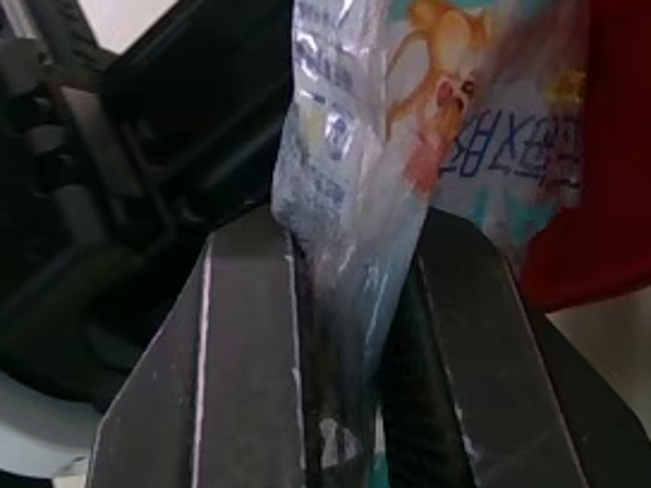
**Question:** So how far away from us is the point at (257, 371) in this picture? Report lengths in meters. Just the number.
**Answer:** 0.066

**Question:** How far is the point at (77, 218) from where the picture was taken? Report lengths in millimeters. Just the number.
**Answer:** 121

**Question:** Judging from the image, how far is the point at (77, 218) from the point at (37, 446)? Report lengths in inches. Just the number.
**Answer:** 1.6

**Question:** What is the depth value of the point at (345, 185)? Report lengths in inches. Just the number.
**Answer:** 3.0

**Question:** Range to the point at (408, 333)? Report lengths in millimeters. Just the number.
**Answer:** 73

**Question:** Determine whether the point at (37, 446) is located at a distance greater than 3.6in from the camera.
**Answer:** Yep.

